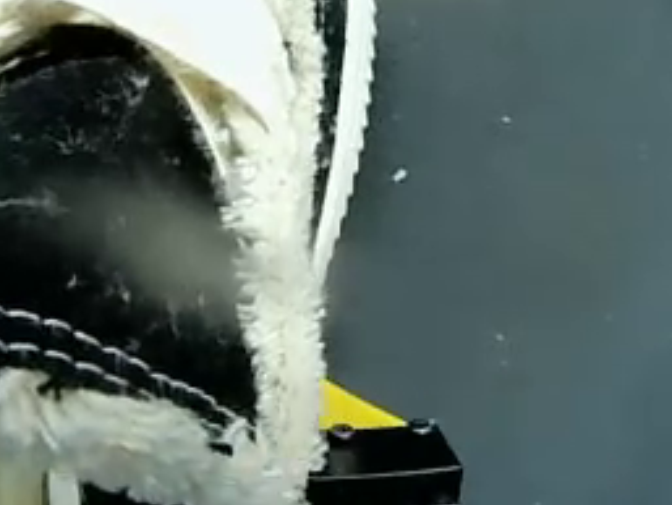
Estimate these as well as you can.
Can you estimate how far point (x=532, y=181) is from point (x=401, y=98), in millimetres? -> 50
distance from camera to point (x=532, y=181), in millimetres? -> 167
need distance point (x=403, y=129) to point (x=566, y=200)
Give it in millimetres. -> 60
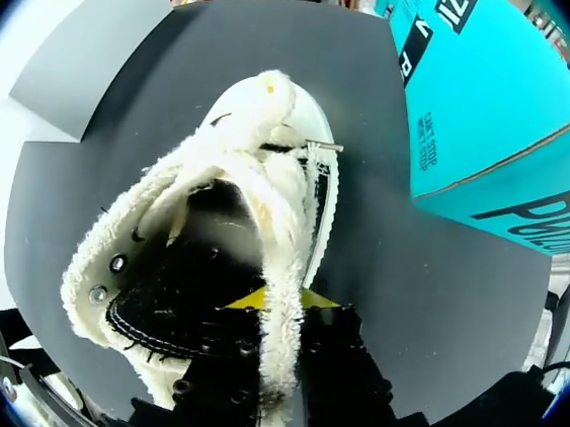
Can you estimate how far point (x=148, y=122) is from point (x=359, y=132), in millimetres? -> 199
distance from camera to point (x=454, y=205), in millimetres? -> 120
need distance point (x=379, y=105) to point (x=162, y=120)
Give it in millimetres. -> 205
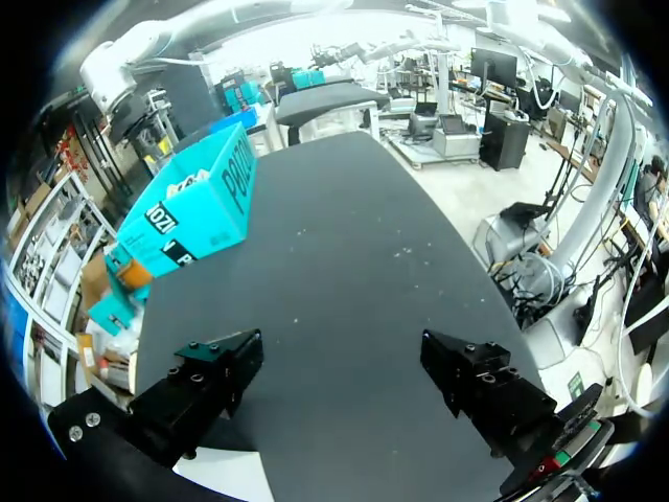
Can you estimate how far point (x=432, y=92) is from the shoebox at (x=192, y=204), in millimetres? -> 4310
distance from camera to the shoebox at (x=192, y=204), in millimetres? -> 316
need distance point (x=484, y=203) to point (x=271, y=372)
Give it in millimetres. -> 1745
